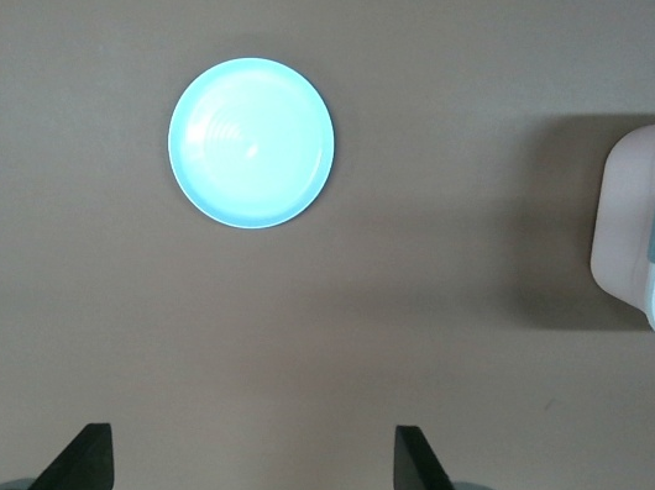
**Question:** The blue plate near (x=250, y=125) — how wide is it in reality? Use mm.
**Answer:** 185 mm

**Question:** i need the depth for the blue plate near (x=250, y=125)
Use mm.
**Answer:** 542 mm

